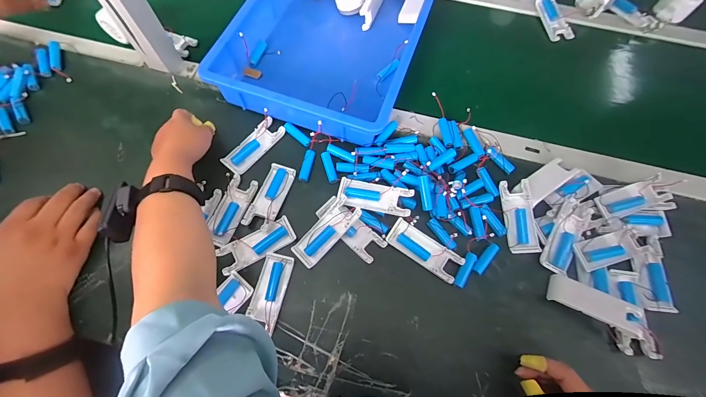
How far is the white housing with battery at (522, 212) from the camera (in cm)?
44.4
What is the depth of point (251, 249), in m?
0.418
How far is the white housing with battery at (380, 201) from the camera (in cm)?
44.4
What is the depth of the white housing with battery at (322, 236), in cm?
43.2
